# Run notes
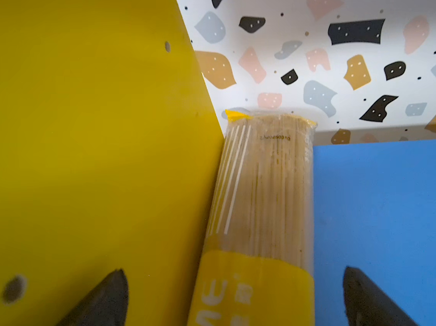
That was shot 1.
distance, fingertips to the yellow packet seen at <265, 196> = 0.10 m
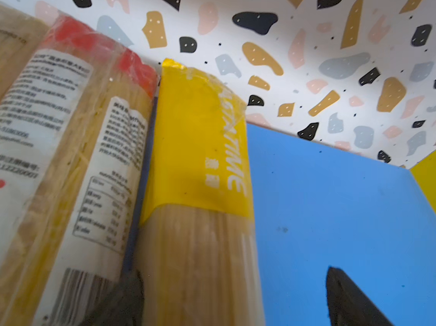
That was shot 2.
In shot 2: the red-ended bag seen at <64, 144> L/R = Left
